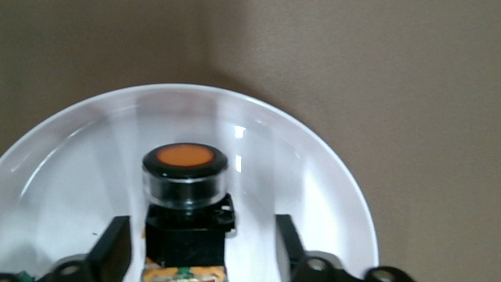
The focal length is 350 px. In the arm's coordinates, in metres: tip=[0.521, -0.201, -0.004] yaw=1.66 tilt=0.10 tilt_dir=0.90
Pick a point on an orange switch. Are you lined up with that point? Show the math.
Orange switch: pixel (184, 196)
Going straight down, the gripper lands at: (202, 229)
Offset right in the picture ≈ -0.006 m
Offset up in the picture ≈ 0.032 m
Picture right, in the arm's axes = (cos(yaw), sin(yaw)) = (cos(1.66), sin(1.66)) = (-0.089, 0.996)
Picture up, in the arm's axes = (-sin(yaw), cos(yaw)) = (-0.996, -0.089)
Move = offset right × picture right + offset up × picture up = -0.006 × (-0.089, 0.996) + 0.032 × (-0.996, -0.089) = (-0.031, -0.009) m
Goal = tip + move = (0.521, -0.201) + (-0.031, -0.009) = (0.490, -0.210) m
Distance to move = √((-0.031)² + (-0.009)²) = 0.032 m
Lined up (within 0.02 m)? 0.032 ≥ 0.02, so no
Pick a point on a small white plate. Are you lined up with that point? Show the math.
Small white plate: pixel (43, 156)
Going straight down, the gripper lands at: (202, 229)
Offset right in the picture ≈ -0.067 m
Offset up in the picture ≈ 0.040 m
Picture right, in the arm's axes = (cos(yaw), sin(yaw)) = (cos(1.66), sin(1.66)) = (-0.089, 0.996)
Picture up, in the arm's axes = (-sin(yaw), cos(yaw)) = (-0.996, -0.089)
Move = offset right × picture right + offset up × picture up = -0.067 × (-0.089, 0.996) + 0.040 × (-0.996, -0.089) = (-0.034, -0.070) m
Goal = tip + move = (0.521, -0.201) + (-0.034, -0.070) = (0.487, -0.271) m
Distance to move = √((-0.034)² + (-0.070)²) = 0.078 m
Lined up (within 0.02 m)? 0.078 ≥ 0.02, so no
